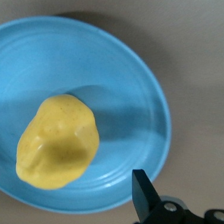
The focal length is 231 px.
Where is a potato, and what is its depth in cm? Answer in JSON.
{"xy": [57, 149], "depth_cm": 18.7}
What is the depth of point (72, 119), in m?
0.19
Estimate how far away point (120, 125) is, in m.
0.21
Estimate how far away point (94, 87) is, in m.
0.21
